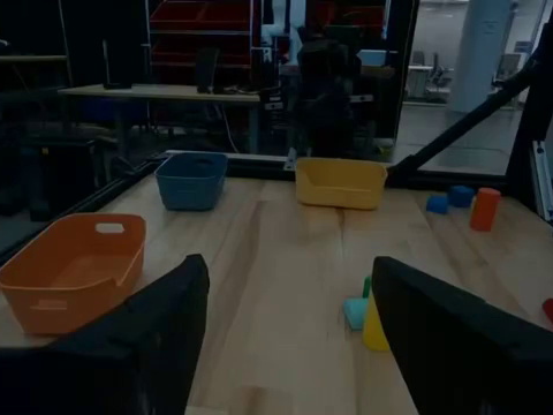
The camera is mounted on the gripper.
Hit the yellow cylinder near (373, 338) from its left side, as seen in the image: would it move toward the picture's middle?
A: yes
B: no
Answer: B
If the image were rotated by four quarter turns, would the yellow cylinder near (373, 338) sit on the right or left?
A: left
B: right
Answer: B
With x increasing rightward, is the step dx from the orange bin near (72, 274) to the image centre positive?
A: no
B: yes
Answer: B
